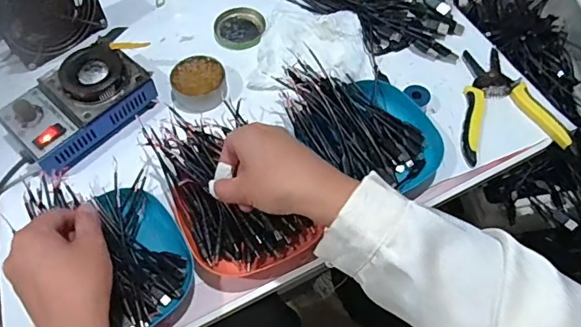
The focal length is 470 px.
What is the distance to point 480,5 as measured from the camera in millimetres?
856

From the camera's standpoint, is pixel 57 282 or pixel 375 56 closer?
pixel 57 282

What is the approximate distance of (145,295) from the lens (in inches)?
16.60

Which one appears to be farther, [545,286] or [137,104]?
[137,104]

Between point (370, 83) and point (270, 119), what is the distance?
12.0cm

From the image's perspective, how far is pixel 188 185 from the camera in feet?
1.529

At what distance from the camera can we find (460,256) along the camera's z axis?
12.78 inches

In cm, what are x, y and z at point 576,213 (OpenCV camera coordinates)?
(41.1, 7.2, 70.1)

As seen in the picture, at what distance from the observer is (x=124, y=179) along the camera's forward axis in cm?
49.5

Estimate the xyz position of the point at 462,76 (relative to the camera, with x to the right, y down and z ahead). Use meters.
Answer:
(0.206, -0.104, 0.574)

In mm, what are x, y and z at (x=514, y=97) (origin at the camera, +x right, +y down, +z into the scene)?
(258, -76, 557)

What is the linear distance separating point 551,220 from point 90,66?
2.156ft

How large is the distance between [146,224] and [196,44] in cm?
25.6

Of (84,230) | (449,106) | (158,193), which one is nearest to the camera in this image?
(84,230)

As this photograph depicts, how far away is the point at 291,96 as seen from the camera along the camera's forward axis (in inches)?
19.92

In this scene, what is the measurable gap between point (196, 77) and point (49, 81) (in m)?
0.161

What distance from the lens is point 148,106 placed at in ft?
1.766

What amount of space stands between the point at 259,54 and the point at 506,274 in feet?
1.267

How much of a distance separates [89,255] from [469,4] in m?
0.794

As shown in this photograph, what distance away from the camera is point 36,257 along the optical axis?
0.329 m

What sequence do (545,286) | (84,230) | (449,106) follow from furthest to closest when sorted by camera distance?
(449,106) > (84,230) > (545,286)

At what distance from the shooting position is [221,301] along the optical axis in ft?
1.449
